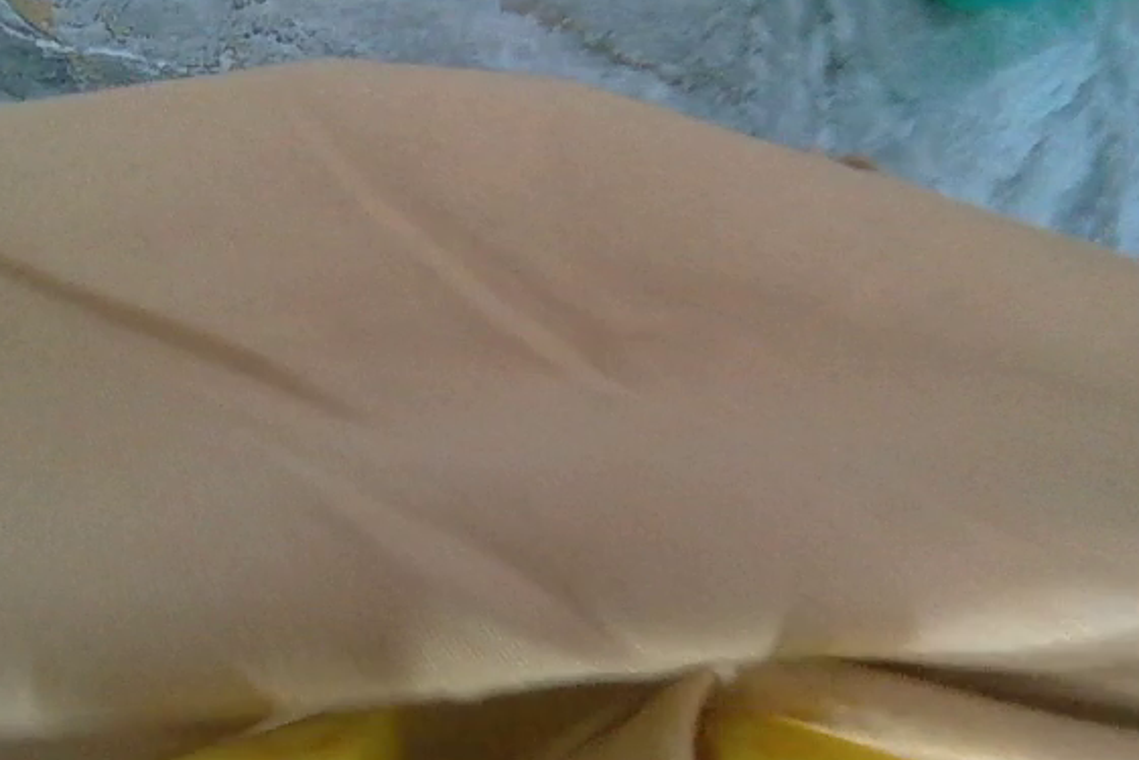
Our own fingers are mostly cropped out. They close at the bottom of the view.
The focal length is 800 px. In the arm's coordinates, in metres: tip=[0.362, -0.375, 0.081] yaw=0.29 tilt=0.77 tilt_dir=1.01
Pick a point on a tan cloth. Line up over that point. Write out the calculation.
Tan cloth: at (301, 389)
Spot straight below the gripper: (514, 733)
Error right in the picture ≈ -0.019 m
Error up in the picture ≈ 0.043 m
Picture right, in the arm's axes = (cos(yaw), sin(yaw)) = (cos(0.29), sin(0.29)) = (0.958, 0.286)
Picture up, in the arm's axes = (-sin(yaw), cos(yaw)) = (-0.286, 0.958)
Move = error right · picture right + error up · picture up = -0.019 · (0.958, 0.286) + 0.043 · (-0.286, 0.958) = (-0.030, 0.036) m
Target = tip + move = (0.362, -0.375) + (-0.030, 0.036) = (0.332, -0.339) m
Length of the move = √((-0.030)² + 0.036²) = 0.047 m
Lined up before the move (within 0.02 m)? 0.047 ≥ 0.02, so no
